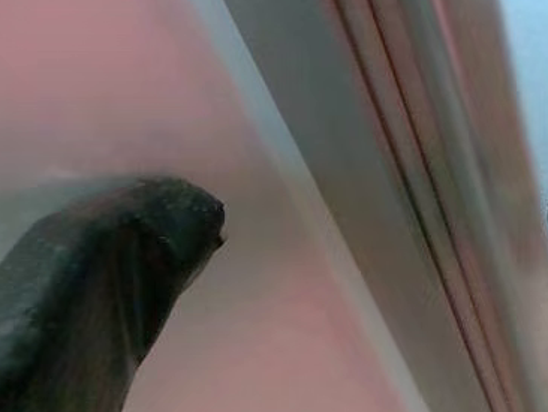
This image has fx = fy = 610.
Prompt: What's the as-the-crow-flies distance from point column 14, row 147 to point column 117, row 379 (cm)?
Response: 4.2

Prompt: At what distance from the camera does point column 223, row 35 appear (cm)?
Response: 8.9

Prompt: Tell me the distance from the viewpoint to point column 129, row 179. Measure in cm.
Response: 10.1

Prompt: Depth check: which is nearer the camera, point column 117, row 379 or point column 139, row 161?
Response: point column 117, row 379

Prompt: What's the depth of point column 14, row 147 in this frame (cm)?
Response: 9.8

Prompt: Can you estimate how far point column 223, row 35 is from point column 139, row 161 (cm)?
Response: 2.5

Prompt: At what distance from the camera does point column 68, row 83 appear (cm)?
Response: 9.3

